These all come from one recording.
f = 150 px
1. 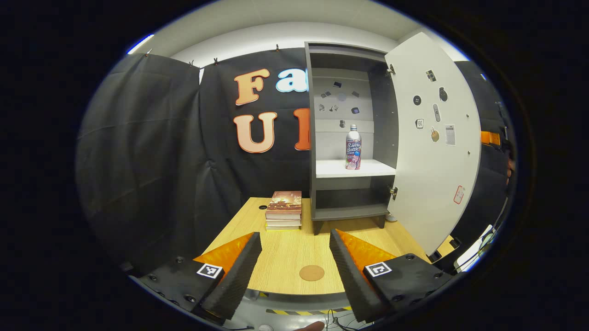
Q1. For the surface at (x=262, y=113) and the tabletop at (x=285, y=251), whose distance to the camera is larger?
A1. surface at (x=262, y=113)

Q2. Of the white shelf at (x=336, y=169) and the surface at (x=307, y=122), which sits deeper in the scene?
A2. surface at (x=307, y=122)

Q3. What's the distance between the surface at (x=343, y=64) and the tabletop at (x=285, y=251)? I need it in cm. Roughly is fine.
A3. 112

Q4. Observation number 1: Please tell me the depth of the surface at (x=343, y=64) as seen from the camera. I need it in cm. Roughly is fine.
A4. 60

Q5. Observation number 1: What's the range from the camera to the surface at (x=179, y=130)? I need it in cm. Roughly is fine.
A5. 76

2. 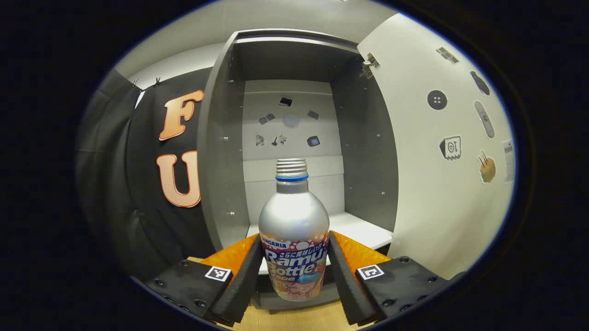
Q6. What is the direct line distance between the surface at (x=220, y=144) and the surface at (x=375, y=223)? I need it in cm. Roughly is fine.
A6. 46

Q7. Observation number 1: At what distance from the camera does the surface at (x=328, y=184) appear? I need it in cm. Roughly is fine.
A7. 83

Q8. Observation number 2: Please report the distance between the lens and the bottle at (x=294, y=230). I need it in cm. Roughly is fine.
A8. 10

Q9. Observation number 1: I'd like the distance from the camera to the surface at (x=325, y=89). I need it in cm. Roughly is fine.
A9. 73

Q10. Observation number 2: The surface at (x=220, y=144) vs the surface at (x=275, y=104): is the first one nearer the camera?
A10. Yes

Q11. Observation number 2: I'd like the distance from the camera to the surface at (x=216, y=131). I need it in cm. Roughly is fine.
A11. 23

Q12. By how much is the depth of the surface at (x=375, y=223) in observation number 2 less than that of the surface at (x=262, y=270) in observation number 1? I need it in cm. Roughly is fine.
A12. 7

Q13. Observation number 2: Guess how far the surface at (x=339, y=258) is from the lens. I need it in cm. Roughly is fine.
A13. 9

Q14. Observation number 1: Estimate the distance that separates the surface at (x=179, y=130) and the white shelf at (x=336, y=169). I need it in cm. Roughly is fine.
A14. 103

